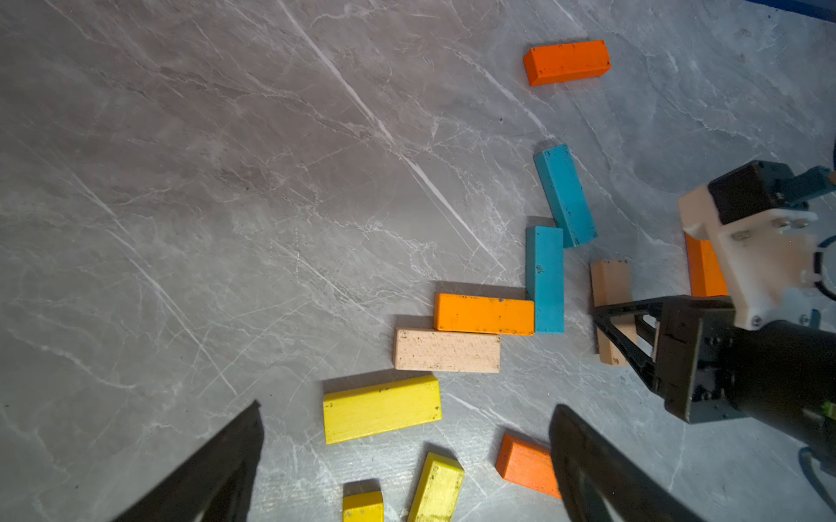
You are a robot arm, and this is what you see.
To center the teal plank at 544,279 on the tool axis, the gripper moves 120 mm to the right and 46 mm down.
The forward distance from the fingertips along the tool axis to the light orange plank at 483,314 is 134 mm.
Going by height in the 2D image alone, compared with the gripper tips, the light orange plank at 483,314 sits higher.
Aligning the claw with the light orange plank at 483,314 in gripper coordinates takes 62 mm to the right and 62 mm down.
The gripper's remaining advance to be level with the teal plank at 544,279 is 160 mm.
